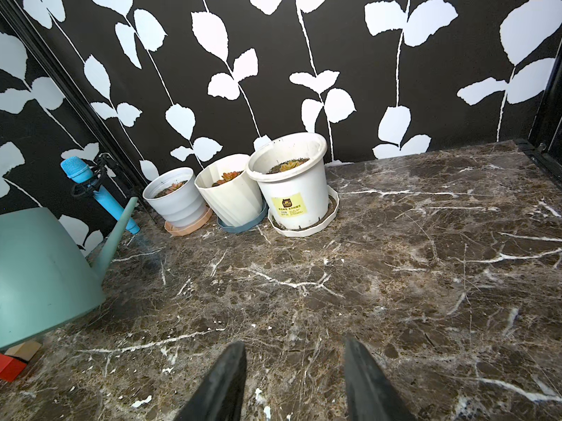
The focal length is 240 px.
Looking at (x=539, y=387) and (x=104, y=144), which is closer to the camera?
(x=539, y=387)

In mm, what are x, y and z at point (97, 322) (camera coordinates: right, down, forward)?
(-371, 214, 493)

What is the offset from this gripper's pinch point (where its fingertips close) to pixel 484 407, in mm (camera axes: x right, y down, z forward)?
(204, 135, 133)

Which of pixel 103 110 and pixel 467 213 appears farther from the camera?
pixel 103 110

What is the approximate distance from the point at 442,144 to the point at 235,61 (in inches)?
22.14

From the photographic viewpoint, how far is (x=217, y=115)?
70.5cm

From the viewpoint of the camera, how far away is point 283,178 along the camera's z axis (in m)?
0.417

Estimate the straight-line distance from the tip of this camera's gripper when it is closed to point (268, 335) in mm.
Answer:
293

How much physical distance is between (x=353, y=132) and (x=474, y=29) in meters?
0.291

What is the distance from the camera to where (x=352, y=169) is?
2.054ft

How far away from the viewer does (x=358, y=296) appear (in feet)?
1.174

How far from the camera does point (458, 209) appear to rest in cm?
42.1

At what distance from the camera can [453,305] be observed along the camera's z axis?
1.003ft

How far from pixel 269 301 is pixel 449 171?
1.522 feet

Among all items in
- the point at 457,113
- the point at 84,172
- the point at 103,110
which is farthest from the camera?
the point at 103,110

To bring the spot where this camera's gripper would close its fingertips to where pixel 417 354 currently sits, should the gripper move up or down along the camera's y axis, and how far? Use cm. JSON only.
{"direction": "down", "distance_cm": 11.3}

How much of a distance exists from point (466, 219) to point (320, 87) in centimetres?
42.3

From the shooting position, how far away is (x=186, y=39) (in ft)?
1.974

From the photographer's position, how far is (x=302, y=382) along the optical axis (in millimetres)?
296

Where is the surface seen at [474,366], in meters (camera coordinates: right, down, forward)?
(0.220, 0.165, 0.253)

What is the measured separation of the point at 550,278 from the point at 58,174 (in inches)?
43.33

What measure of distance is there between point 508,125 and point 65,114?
1202 mm

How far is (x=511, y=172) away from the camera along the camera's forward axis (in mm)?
445

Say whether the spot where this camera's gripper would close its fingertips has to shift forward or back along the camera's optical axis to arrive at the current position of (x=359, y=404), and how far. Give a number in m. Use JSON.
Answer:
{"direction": "back", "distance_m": 0.020}

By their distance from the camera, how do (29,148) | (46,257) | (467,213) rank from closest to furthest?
1. (46,257)
2. (467,213)
3. (29,148)

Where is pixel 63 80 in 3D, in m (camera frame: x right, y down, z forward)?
(-0.638, -0.355, 0.736)

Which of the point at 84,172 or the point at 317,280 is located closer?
the point at 317,280
